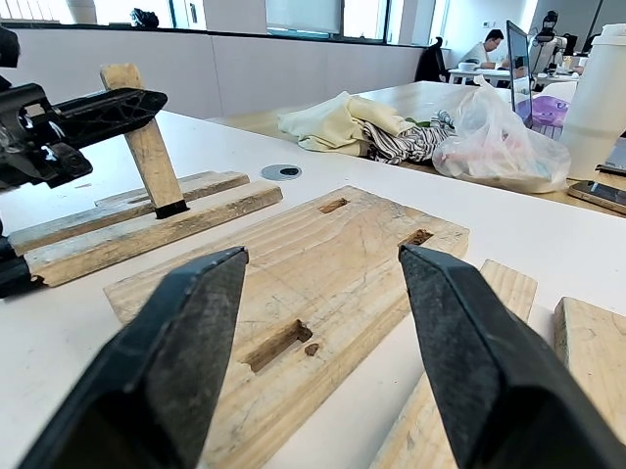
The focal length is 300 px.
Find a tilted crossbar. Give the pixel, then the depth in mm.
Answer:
(146, 136), 253 mm

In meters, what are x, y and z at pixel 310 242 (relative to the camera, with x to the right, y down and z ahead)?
(-0.002, 0.006, 0.222)

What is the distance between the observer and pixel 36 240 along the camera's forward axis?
0.764 ft

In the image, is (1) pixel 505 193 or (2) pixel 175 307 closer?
(2) pixel 175 307

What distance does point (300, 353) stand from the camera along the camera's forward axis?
140mm

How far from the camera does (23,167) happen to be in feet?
0.659

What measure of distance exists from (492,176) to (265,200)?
31.9cm

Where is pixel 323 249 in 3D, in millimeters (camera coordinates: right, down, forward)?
(8, 11, 215)

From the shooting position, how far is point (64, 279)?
0.734ft

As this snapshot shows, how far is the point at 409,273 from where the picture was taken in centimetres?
9.4

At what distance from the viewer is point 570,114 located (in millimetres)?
462

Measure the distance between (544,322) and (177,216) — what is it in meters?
0.305

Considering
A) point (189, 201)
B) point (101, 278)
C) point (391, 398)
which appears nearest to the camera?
point (391, 398)

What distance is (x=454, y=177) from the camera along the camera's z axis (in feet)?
1.485

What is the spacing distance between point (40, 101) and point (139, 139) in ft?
0.210

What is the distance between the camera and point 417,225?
0.244 meters

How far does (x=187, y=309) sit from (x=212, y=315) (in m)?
0.012

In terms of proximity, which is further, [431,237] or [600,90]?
[600,90]
